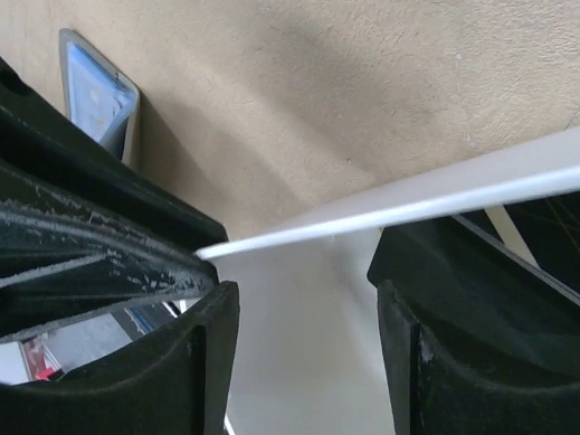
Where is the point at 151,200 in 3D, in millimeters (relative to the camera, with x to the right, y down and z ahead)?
(-44, -5, 142)

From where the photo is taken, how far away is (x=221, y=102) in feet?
0.745

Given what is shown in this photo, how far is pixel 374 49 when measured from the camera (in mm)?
158

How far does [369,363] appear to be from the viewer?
7.99 inches

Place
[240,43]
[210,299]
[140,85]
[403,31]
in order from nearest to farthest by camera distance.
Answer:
[210,299]
[403,31]
[240,43]
[140,85]

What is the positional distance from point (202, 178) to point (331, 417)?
15.3cm

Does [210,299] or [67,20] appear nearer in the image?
[210,299]

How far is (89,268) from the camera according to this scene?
0.135 meters

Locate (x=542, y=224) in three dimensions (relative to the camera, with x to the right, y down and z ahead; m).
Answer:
(0.081, 0.002, 0.136)

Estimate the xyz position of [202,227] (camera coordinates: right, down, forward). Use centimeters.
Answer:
(-2.9, 0.4, 14.9)

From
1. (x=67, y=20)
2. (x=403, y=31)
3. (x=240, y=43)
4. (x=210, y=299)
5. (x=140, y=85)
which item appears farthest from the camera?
(x=67, y=20)

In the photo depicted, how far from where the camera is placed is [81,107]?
0.310 m

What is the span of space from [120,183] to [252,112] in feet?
0.303

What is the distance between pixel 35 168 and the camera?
135 mm

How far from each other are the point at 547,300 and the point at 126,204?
0.143 meters

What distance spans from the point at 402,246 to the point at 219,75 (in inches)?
4.83

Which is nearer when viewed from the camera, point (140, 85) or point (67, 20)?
point (140, 85)

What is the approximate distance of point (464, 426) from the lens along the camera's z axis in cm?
6.3

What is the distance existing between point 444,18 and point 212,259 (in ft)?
0.356

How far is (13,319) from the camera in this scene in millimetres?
143

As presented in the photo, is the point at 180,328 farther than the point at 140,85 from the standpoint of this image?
No

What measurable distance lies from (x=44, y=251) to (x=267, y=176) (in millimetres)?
118

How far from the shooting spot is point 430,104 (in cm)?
15.1
